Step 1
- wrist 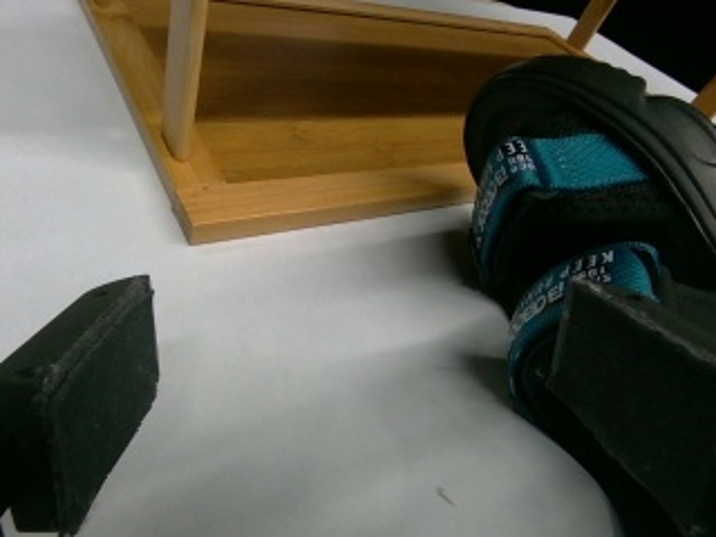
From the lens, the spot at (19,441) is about 5.8 cm away.
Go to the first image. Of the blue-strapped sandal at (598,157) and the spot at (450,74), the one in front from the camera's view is the blue-strapped sandal at (598,157).
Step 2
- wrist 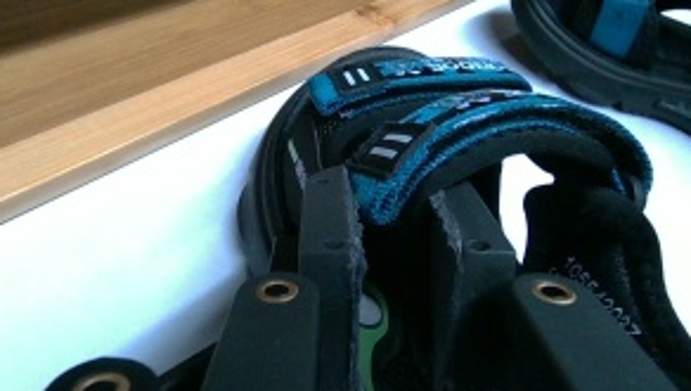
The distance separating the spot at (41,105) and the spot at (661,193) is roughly 25.9 cm.
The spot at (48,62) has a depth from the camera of 19.3 cm.
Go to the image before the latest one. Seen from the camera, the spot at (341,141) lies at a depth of 23.8 cm.
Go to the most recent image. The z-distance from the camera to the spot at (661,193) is 23.4 cm.
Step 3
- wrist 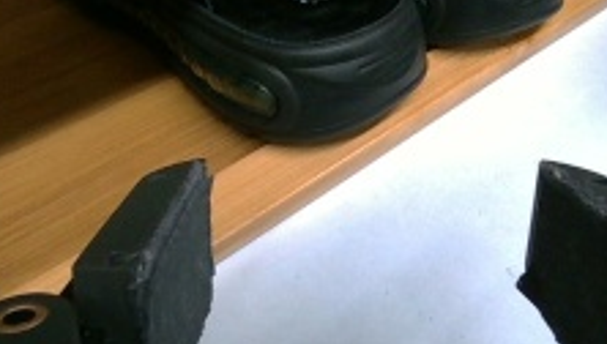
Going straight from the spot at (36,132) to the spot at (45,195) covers 2.5 cm.
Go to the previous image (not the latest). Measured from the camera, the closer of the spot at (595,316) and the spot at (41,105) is the spot at (595,316).
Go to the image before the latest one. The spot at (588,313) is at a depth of 6.6 cm.
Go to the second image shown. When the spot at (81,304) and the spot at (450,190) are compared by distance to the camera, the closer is the spot at (450,190).
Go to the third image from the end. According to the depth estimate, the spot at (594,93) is 16.1 cm from the camera.
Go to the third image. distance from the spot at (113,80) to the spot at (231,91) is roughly 5.2 cm
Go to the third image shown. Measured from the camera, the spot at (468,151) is 19.5 cm away.
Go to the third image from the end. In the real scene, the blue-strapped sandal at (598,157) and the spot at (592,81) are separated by 2.6 cm, point to point.
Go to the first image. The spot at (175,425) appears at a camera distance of 12.3 cm.
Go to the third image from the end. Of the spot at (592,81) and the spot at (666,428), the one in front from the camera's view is the spot at (666,428).
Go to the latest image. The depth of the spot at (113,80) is 20.1 cm.
